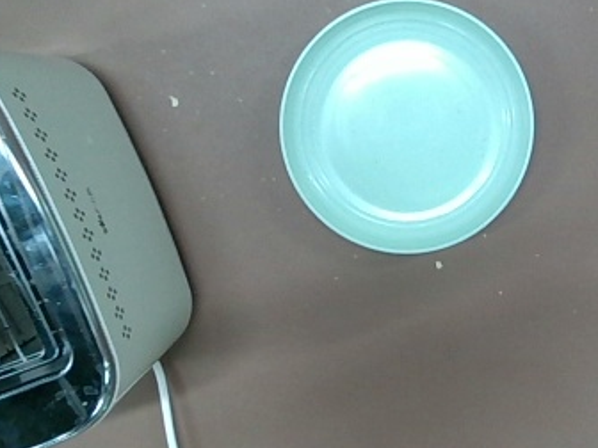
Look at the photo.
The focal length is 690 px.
[INFO] the point at (22, 137) z-depth: 42.3cm
[INFO] measured depth of the point at (468, 312): 57.1cm
[INFO] viewer distance to the point at (114, 43): 57.5cm
[INFO] the point at (573, 267) camera depth: 55.2cm
[INFO] range to the point at (445, 425): 59.2cm
[INFO] camera depth of the point at (79, 98): 51.5cm
[INFO] the point at (556, 415) observed depth: 57.6cm
